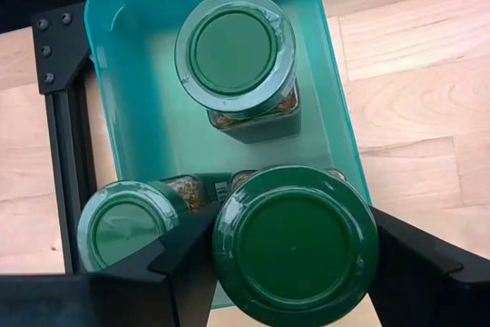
<question>What's the left-right and up-down distance between where the gripper is pointing and the green lid near (233, 39)? Answer in a sentence.</question>
<answer>For the TCP to aim directly at the green lid near (233, 39), the required in-plane correction is 18mm to the left and 62mm up.</answer>
<question>If we only count the gripper's forward direction, how far is the green lid near (233, 39) from the fingertips? Answer in a sentence.</question>
<answer>The green lid near (233, 39) lies ahead of the gripper tips, along the gripper axis, by 14mm.</answer>
<question>Please report the distance between the fingertips and the green-lidded jar near (296, 236). Answer in a sentence.</question>
<answer>Right now, the green-lidded jar near (296, 236) is 33mm from the gripper tips.</answer>
